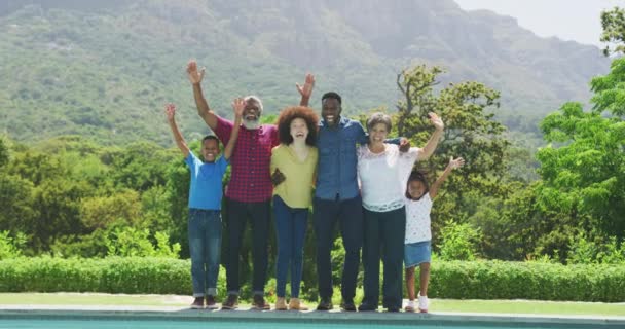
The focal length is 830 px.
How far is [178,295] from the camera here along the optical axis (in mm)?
11062

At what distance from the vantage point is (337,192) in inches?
280

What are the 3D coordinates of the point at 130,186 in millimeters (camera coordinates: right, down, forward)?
(-11717, 1419, 53125)

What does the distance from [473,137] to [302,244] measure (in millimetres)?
25465

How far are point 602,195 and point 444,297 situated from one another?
9683 mm

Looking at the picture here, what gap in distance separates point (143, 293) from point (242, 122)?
188 inches

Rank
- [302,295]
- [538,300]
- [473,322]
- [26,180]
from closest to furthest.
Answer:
[473,322]
[538,300]
[302,295]
[26,180]

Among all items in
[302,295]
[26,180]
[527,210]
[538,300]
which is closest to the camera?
[538,300]

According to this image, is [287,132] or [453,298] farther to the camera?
[453,298]

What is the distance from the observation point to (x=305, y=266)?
15992 mm

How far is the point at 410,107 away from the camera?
30969 millimetres

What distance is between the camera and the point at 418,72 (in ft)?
102

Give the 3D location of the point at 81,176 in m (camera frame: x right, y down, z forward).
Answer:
(-14.79, 0.76, 53.03)

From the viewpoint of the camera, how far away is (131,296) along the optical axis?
10.7m

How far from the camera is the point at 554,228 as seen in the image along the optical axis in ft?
103

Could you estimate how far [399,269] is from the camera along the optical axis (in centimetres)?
746

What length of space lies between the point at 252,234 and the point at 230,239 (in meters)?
0.20

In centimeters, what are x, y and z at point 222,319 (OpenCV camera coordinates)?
(-77, 132, 707)

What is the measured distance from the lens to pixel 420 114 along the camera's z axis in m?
31.0

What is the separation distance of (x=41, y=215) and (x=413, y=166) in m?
35.9

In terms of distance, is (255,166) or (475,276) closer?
(255,166)

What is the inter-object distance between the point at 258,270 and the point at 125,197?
3871 centimetres

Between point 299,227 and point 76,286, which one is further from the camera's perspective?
point 76,286
